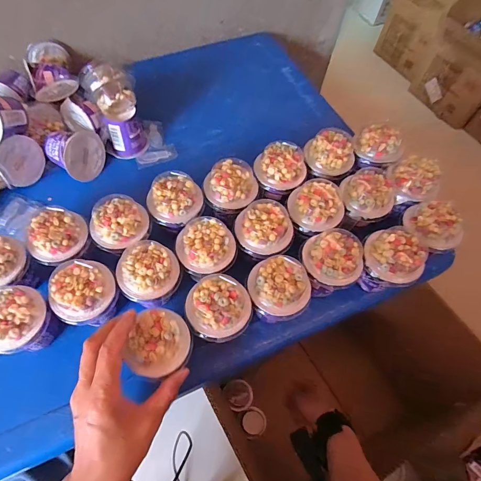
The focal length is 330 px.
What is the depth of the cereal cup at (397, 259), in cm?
39.3
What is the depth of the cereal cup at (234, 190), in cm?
42.4
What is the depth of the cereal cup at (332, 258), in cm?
38.6
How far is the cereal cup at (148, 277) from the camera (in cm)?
37.8
